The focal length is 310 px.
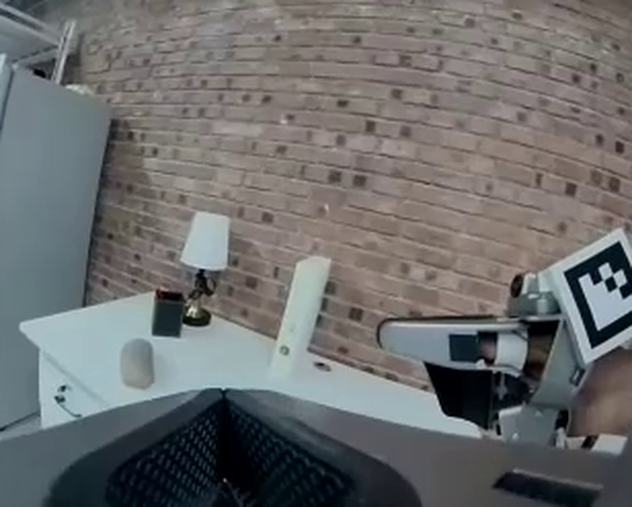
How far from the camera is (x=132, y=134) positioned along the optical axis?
115.6 cm

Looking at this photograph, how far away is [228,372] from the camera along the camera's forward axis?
2.559 ft

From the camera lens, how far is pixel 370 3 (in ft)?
3.073

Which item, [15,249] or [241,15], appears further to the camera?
[241,15]

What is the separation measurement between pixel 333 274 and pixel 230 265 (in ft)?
1.234

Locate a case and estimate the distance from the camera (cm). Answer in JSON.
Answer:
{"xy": [136, 366], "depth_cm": 58.5}

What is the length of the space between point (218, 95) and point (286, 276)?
0.745 metres

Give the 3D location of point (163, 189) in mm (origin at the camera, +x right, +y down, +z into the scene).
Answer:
(-621, -264, 1142)

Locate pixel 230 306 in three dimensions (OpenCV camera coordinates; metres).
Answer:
(-0.313, 0.205, 1.119)

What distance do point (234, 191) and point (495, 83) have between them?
962mm

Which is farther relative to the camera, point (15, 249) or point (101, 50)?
point (101, 50)

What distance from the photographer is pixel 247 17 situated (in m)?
1.018

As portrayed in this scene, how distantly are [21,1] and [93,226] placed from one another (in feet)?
7.413

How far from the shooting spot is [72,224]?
3.399ft

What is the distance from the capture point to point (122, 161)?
3.859 feet

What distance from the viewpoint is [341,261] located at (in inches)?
40.64

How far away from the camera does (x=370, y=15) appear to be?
0.943 metres

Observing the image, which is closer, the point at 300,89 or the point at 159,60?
the point at 300,89
